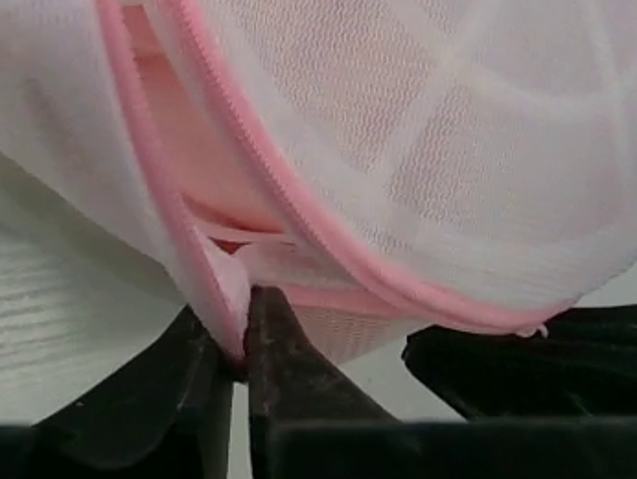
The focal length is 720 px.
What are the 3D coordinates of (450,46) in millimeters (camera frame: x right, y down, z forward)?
(25, -36, 136)

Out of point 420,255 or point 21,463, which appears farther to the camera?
point 420,255

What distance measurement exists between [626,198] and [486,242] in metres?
0.045

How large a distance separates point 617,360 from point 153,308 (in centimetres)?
14.9

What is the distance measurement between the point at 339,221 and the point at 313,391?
1.66 inches

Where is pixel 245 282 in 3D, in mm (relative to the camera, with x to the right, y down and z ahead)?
(-13, 8, 128)

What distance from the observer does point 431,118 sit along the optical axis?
13.6 cm

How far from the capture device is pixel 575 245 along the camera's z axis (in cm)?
16.5

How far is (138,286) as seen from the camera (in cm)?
24.2

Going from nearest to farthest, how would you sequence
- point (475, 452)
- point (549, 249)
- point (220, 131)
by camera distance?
1. point (475, 452)
2. point (220, 131)
3. point (549, 249)

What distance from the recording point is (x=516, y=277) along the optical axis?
156 millimetres

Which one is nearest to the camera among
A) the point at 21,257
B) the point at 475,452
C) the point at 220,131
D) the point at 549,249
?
the point at 475,452

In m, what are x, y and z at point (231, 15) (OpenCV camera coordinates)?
(-0.014, -0.035, 0.110)

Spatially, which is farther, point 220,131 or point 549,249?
point 549,249

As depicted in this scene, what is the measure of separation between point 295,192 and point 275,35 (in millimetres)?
26

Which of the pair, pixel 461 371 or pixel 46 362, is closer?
pixel 461 371

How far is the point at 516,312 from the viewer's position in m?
0.157

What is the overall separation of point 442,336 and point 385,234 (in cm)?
4.8

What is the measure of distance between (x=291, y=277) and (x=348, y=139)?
0.028 meters

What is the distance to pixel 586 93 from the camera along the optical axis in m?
0.161

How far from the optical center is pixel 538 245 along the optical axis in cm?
15.9

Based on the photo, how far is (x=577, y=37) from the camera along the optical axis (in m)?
0.158

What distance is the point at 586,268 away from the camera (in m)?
0.168
